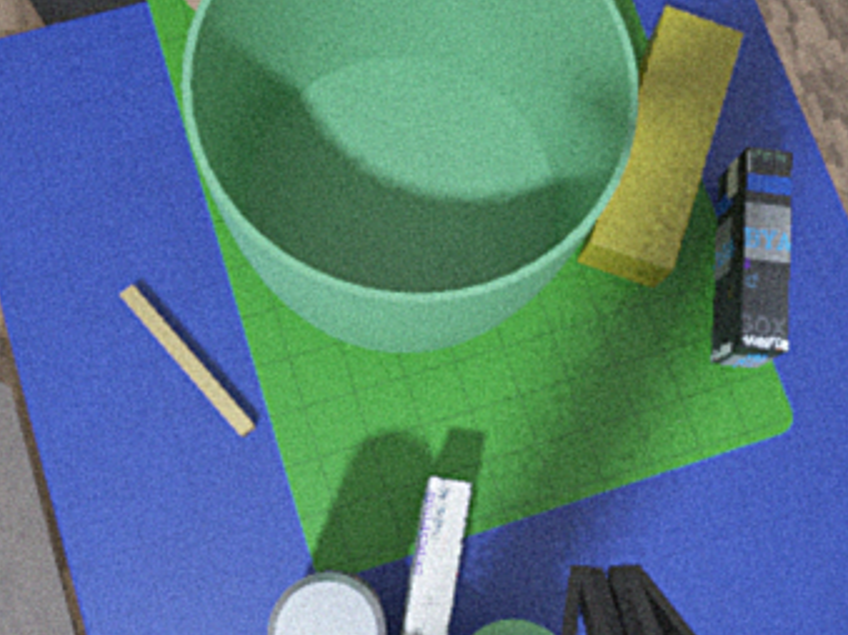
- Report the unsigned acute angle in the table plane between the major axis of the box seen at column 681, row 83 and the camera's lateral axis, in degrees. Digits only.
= 71
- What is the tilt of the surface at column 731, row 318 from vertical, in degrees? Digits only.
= 2
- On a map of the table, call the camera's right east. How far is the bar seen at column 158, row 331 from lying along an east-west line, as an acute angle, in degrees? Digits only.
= 48
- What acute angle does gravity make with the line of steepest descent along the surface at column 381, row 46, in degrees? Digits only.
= 10
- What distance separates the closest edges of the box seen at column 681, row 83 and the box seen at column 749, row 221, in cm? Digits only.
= 1.9
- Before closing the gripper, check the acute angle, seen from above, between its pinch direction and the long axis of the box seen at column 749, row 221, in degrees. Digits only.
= 83
